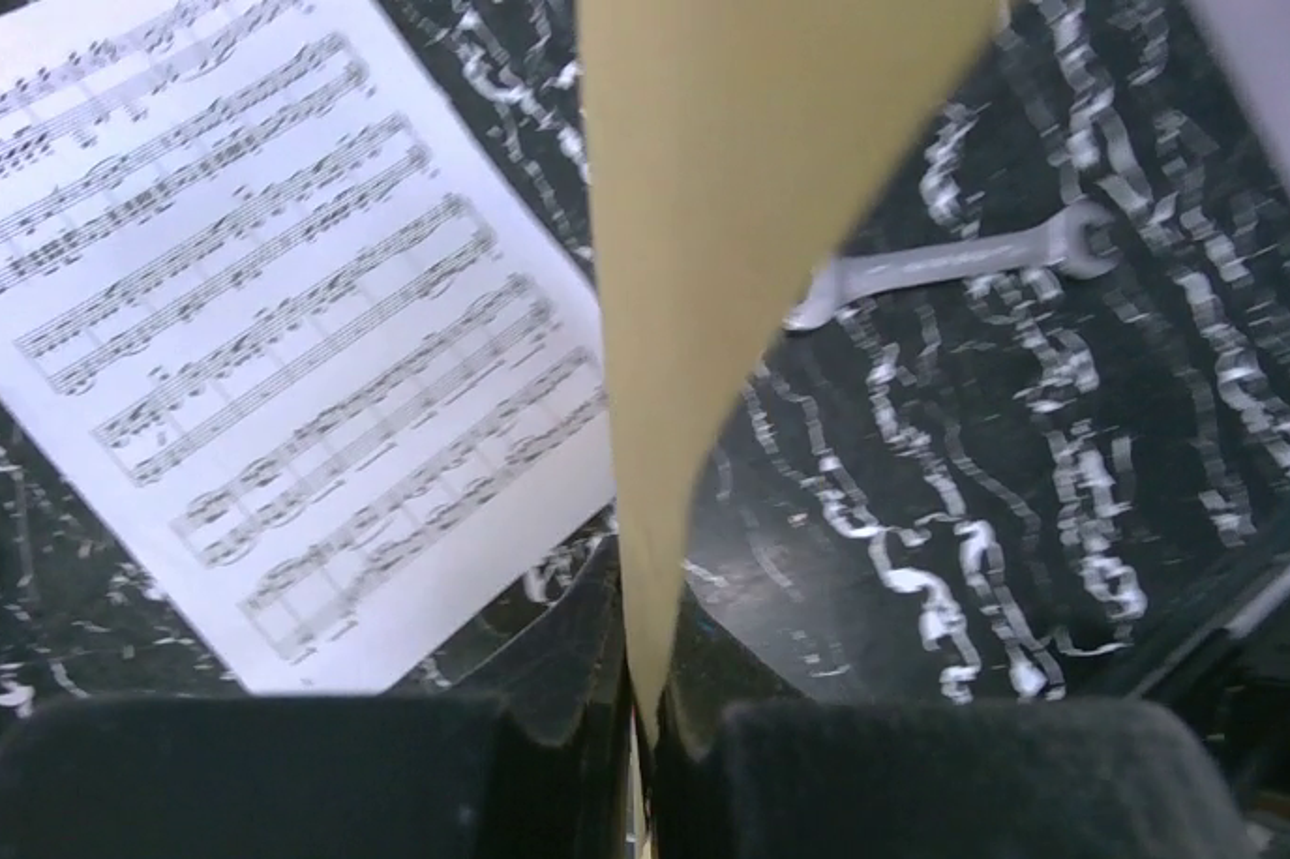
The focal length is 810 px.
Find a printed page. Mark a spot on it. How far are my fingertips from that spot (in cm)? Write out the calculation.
Where the fingertips would meet: at (634, 554), depth ≈ 14.9 cm
Printed page: at (207, 235), depth ≈ 32.4 cm
Forward = object depth - fingertip depth = 32.4 - 14.9 = 17.5 cm
Right of the fingertips ≈ -17.5 cm
Down from the fingertips ≈ -10.7 cm
Distance = sqrt(forward^2 + right^2 + down^2) = sqrt(17.5^2 + (-17.5)^2 + (-10.7)^2) = 27.0 cm
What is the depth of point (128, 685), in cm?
30.1
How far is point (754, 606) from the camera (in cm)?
37.7
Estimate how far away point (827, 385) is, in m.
0.400
